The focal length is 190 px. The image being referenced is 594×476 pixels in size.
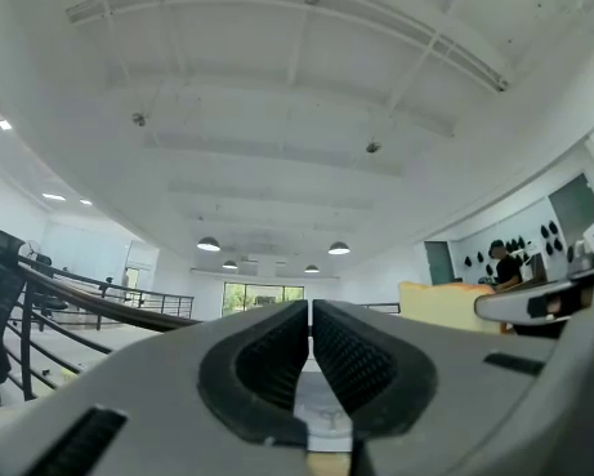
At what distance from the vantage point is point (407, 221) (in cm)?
420.1

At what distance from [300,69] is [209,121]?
182.3 cm

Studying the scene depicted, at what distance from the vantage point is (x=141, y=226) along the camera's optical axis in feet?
13.322

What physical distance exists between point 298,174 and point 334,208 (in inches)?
66.89

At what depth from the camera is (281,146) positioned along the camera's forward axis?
3.324m

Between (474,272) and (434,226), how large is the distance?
2097 mm

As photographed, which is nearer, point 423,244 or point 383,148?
point 383,148

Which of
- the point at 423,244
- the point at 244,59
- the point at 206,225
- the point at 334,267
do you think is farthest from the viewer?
the point at 334,267

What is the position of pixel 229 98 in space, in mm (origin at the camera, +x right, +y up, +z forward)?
(-1017, 1992, 2311)

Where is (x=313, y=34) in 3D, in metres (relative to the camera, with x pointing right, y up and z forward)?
(0.167, 2.254, 1.448)

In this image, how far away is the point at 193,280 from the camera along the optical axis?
6758mm

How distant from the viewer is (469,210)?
265.9cm

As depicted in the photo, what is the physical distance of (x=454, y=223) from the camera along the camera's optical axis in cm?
307.2

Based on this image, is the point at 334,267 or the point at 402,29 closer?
the point at 402,29

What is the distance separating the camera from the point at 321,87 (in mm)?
2162

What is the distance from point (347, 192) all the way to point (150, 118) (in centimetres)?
454.1

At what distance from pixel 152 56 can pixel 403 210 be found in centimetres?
561.3

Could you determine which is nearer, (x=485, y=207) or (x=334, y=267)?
(x=485, y=207)

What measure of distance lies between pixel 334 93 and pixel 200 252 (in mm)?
6832

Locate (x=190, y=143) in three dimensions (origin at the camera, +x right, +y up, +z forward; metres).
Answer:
(-2.143, 1.775, 3.275)

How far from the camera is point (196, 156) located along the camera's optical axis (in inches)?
142.20

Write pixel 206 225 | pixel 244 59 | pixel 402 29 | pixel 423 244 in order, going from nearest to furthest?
pixel 402 29 → pixel 244 59 → pixel 423 244 → pixel 206 225

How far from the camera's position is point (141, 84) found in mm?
1897
